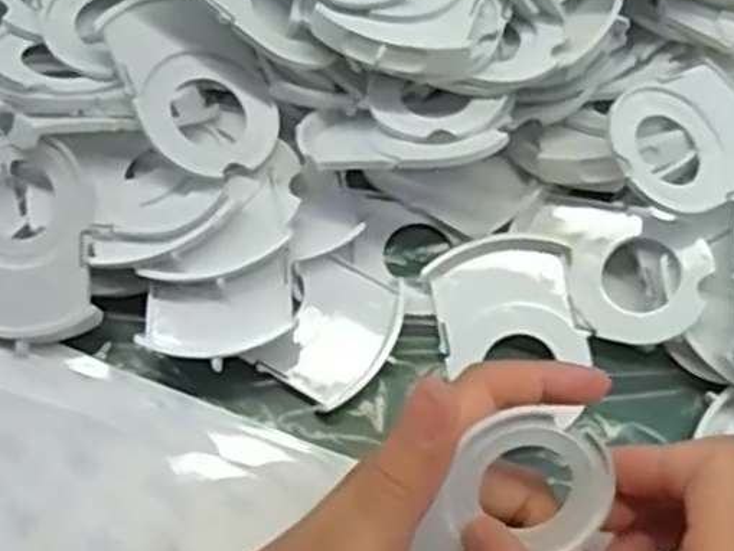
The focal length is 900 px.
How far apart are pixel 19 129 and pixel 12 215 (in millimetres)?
35

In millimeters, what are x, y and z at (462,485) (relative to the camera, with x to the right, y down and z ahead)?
(29, 64, 271)

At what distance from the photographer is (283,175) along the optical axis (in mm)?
354

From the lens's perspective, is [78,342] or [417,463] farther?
[78,342]

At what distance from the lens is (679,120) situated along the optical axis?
346 mm

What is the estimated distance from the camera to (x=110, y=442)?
1.091ft

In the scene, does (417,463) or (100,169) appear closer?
(417,463)

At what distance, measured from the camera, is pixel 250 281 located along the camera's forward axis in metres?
0.341

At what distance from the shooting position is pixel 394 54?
12.64 inches

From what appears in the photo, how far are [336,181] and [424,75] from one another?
62mm

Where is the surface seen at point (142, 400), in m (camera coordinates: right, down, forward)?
(-0.085, 0.047, 0.341)

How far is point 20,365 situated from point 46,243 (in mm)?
48

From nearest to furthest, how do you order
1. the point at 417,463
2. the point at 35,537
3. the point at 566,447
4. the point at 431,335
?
the point at 417,463
the point at 566,447
the point at 35,537
the point at 431,335

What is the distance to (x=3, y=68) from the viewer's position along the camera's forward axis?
34.5cm

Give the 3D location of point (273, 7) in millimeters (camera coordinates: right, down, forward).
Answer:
(-36, -104, 349)

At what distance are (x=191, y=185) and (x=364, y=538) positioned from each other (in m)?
0.169

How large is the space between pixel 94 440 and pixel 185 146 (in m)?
0.114

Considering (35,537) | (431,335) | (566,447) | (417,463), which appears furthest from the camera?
(431,335)

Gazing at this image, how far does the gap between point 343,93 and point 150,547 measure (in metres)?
0.188

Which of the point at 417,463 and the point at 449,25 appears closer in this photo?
the point at 417,463

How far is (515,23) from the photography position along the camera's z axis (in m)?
0.351

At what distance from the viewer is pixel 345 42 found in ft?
1.079

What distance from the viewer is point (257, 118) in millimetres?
355
